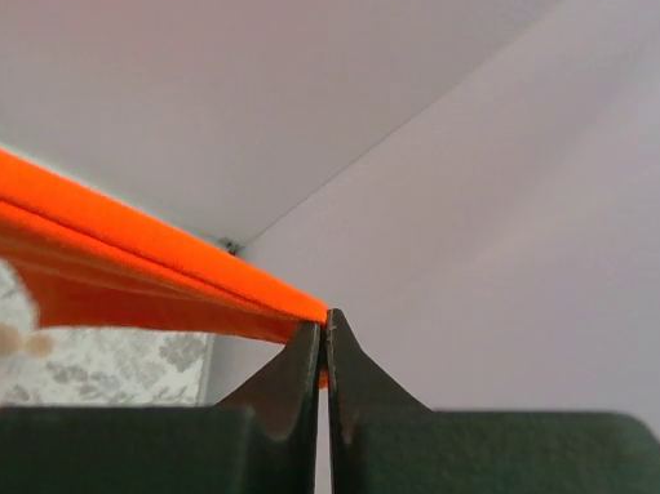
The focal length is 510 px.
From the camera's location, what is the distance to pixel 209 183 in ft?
2.426

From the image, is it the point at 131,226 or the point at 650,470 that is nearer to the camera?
the point at 650,470

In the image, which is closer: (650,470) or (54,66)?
(650,470)

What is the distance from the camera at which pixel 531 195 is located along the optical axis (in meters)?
0.448

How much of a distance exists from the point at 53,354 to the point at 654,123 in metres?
0.633

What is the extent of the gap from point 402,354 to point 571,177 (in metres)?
0.219

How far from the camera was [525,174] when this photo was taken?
462 mm

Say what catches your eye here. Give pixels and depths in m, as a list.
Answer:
- shirt [109,248]: 0.105 m

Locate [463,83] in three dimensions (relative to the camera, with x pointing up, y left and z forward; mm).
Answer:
(190, -154, 590)

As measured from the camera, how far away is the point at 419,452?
0.105ft

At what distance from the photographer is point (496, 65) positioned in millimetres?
555

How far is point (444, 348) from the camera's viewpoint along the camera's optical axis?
45.3cm

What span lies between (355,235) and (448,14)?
265 mm

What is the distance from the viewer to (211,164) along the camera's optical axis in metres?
0.709

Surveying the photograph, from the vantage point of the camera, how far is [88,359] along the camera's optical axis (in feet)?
1.965

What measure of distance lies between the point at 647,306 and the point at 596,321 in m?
0.035

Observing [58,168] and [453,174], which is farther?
[58,168]

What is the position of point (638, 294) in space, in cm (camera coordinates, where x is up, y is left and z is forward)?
(-3.2, -20.9, 34.1)
